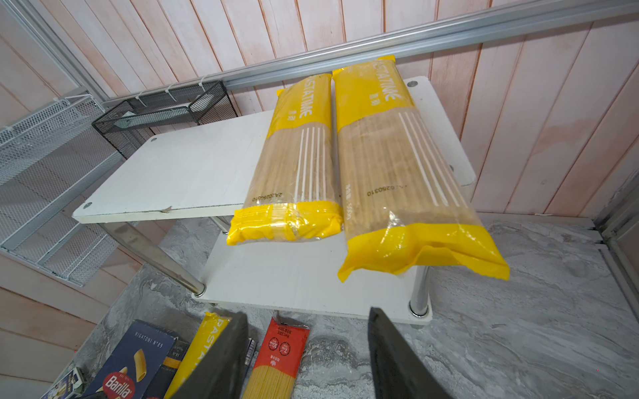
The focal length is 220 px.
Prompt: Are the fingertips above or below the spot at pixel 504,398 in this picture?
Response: Above

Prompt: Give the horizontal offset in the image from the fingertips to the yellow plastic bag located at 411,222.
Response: 6.4 centimetres to the right

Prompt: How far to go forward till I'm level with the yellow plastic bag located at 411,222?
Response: 4.7 centimetres

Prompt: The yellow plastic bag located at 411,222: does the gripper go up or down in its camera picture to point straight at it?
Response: Up

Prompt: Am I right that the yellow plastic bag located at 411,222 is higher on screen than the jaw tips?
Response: Yes

